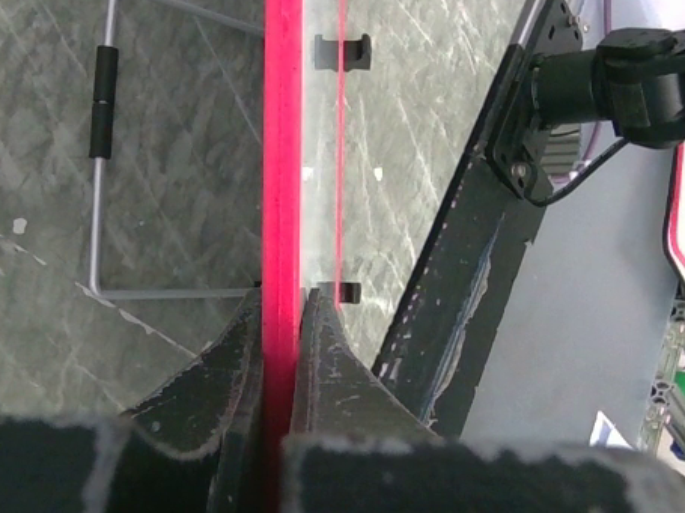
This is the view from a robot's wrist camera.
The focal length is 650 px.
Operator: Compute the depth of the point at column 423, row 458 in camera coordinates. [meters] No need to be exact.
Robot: 0.04 m
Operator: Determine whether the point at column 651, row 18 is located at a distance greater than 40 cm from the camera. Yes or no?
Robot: yes
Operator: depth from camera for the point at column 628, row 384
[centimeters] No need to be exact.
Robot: 80 cm
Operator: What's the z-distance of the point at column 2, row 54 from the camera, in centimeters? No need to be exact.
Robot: 27 cm
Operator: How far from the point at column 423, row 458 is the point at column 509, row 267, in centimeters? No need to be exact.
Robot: 56 cm
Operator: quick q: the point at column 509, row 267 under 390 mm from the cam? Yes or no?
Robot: no
